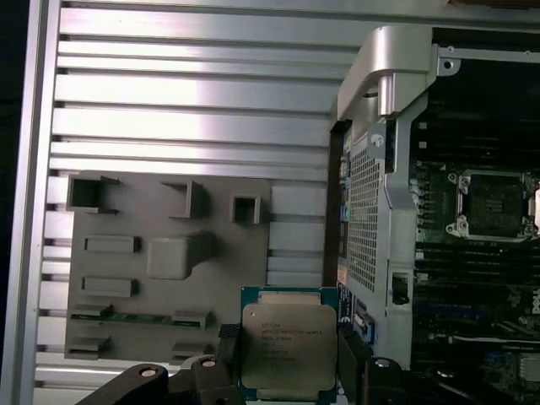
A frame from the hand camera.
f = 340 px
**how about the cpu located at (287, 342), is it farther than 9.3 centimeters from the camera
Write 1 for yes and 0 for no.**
1

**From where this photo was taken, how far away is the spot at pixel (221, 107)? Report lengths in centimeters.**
Somewhere near 38.5 centimeters.

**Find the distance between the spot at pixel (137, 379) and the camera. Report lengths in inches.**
Roughly 3.9 inches from the viewpoint.

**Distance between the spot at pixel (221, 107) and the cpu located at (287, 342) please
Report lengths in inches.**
Around 11.8 inches, point to point.

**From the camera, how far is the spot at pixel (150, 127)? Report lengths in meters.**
The depth is 0.384 meters.

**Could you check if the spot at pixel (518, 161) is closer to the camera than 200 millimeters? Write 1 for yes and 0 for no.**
0

